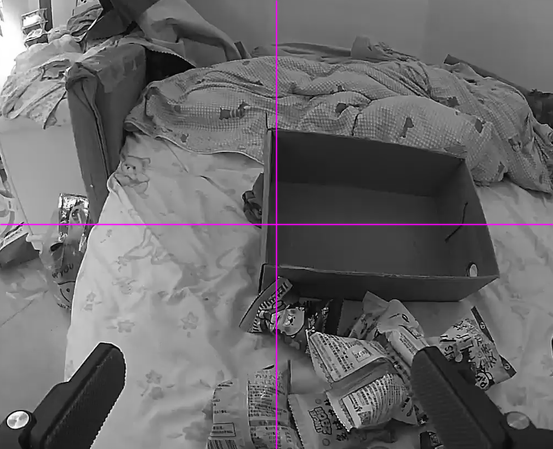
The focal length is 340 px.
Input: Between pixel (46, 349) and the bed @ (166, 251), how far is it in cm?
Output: Taking depth into account, the bed @ (166, 251) and pixel (46, 349) are 67.7 cm apart.
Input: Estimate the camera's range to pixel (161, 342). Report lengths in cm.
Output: Seen from the camera, pixel (161, 342) lies at a depth of 31.8 cm.
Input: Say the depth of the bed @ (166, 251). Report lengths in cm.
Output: The depth of the bed @ (166, 251) is 42.6 cm.
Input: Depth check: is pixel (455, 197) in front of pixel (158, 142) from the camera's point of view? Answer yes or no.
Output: yes
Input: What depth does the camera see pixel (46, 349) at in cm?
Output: Pixel (46, 349) has a depth from the camera of 74.7 cm.
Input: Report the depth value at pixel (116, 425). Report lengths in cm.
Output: Along the camera's viewing axis, pixel (116, 425) is 23.7 cm out.
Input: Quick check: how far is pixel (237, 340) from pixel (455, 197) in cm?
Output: In the real scene, pixel (237, 340) and pixel (455, 197) are separated by 35.7 cm, point to point.
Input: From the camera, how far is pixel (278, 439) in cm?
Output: Measured from the camera, pixel (278, 439) is 22.2 cm away.
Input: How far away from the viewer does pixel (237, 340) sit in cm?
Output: Judging by eye, pixel (237, 340) is 33.3 cm from the camera.
